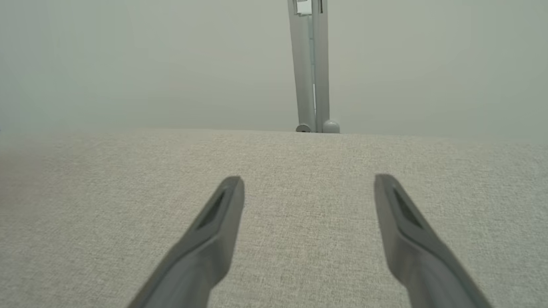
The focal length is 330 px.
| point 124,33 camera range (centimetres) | 76 |
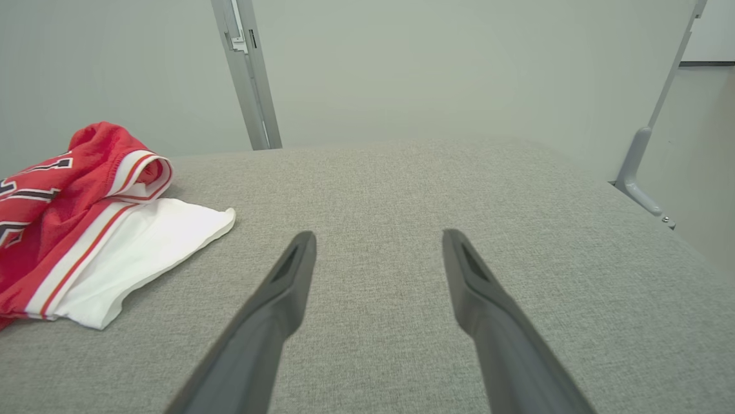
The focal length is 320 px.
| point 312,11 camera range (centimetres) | 64 |
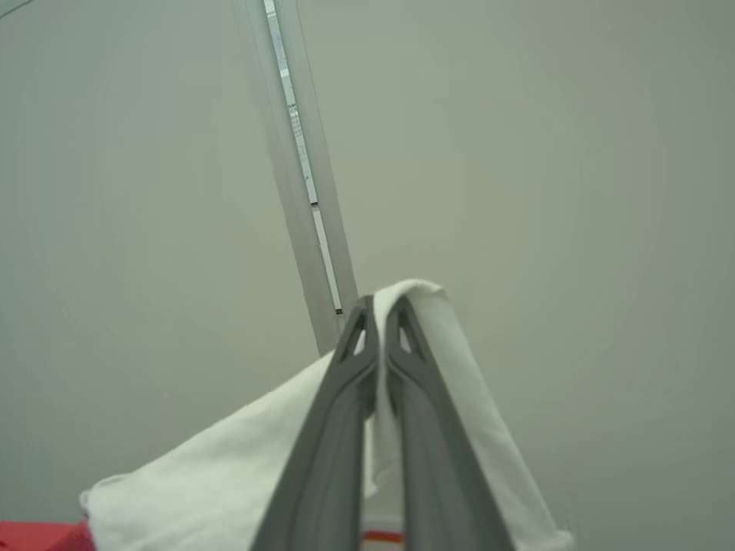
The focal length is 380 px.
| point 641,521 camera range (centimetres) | 54 |
